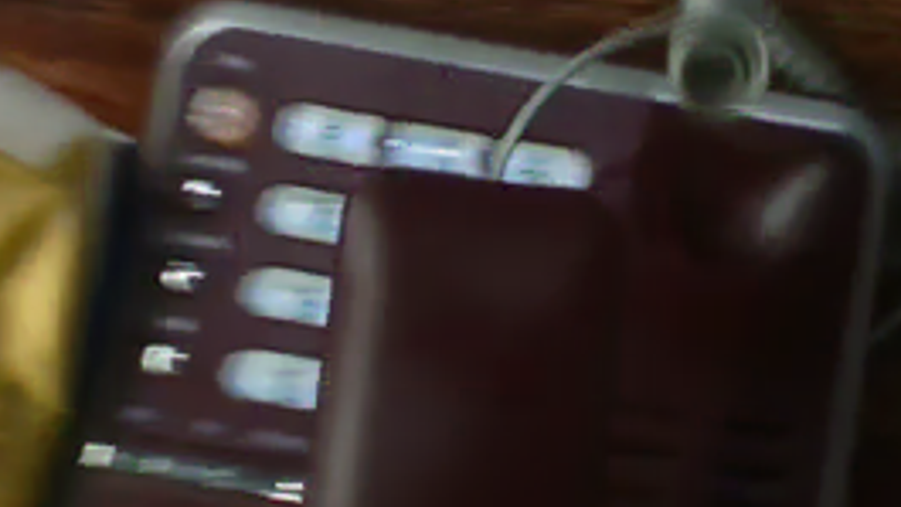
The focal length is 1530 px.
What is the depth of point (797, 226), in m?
0.336
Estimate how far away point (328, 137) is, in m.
0.339
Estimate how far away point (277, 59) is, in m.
0.340
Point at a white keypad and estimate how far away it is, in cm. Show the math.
Pixel: (321, 134)
Edge pixels: (275, 125), (379, 142)
Size in pixels = √((379 - 275)² + (142 - 125)²) = 105 px
True size ≈ 2.3 cm
Distance from the camera = focal length × true size / size in pixels = 1530 × 2.3 / 105 = 33.5 cm
